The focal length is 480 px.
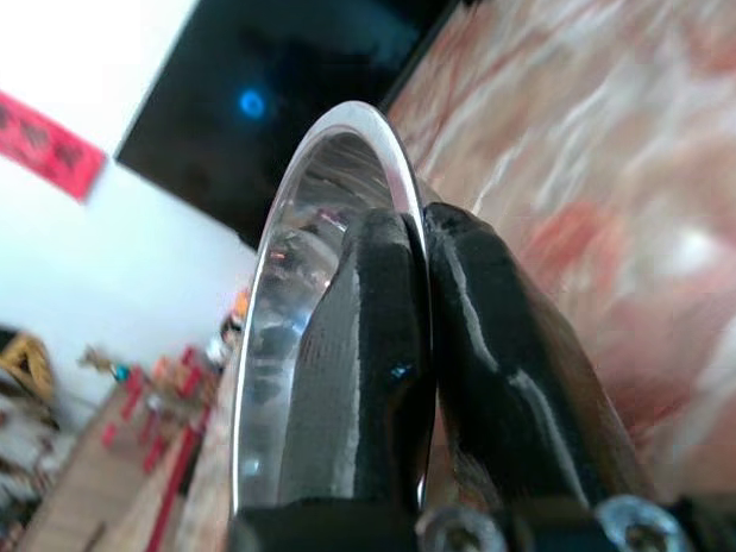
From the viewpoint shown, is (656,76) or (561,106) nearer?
(656,76)

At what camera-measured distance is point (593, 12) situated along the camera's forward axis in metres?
0.378

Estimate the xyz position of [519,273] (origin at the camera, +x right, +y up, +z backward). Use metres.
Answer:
(0.022, 0.000, -0.070)

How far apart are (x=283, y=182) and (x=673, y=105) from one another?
0.568ft

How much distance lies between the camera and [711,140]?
0.176m

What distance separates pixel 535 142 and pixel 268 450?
0.253 metres

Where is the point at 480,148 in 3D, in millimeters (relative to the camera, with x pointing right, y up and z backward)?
(100, 112, -420)

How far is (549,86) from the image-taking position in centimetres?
36.5

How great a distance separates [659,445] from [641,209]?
0.098 metres

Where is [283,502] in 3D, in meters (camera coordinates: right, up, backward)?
(-0.012, -0.033, -0.069)

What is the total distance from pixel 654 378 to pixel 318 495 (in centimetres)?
11.6

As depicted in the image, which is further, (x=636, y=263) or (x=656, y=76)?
(x=656, y=76)

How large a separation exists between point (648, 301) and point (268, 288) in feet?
0.491

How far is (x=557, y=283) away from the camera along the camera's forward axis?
0.673 ft

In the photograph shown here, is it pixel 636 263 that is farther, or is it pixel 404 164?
pixel 636 263

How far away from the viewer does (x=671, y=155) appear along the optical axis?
19.0 centimetres

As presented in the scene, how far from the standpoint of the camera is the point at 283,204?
0.641 ft

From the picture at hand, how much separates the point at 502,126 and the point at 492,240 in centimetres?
36.7

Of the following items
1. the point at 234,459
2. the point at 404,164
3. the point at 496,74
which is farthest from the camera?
the point at 496,74

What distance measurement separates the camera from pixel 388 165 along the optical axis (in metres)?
0.103

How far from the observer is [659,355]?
142 millimetres

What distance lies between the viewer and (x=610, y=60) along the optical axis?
293mm

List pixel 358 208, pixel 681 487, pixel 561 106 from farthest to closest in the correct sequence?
pixel 561 106 > pixel 358 208 > pixel 681 487
